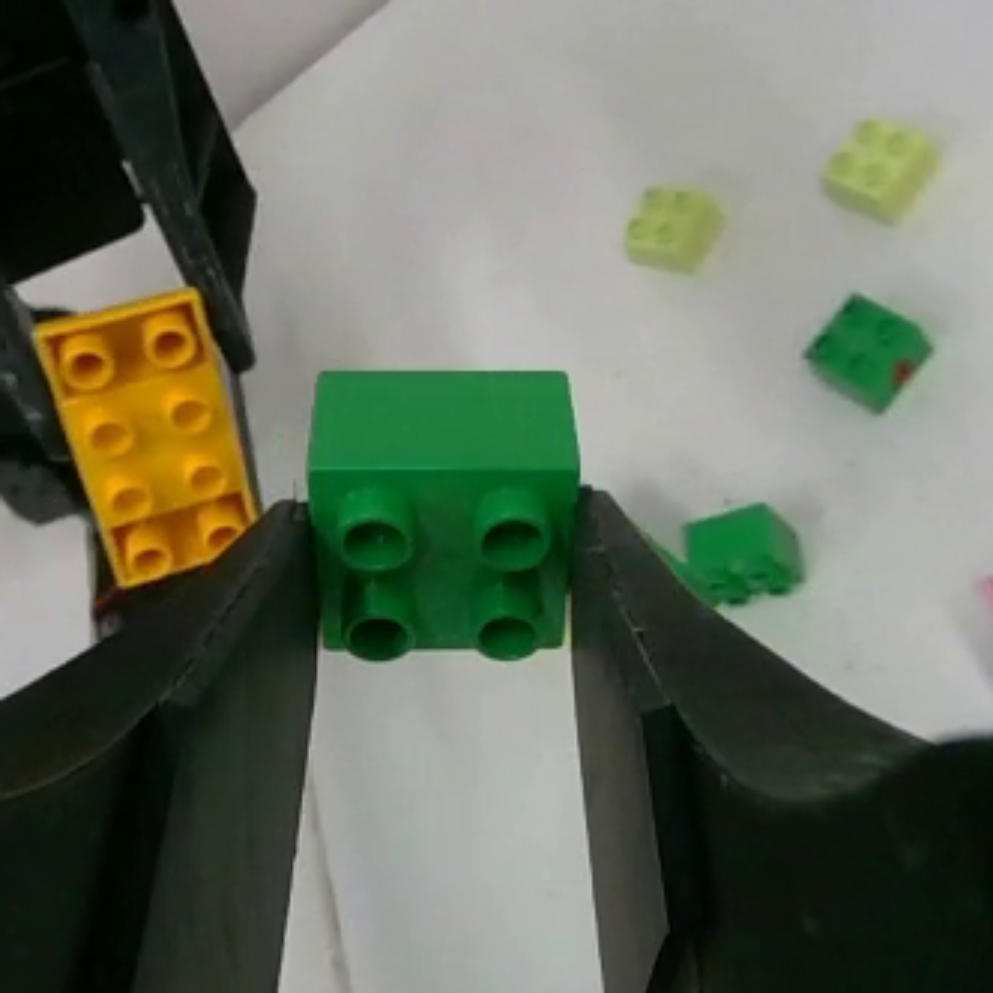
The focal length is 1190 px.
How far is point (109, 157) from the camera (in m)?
0.295
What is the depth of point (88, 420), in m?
0.236
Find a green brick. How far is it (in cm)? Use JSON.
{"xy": [865, 351], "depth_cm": 42.5}
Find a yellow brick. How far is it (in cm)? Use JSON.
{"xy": [136, 375], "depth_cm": 23.7}
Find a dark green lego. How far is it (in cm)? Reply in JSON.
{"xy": [441, 477], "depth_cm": 13.6}
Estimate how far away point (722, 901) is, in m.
0.054
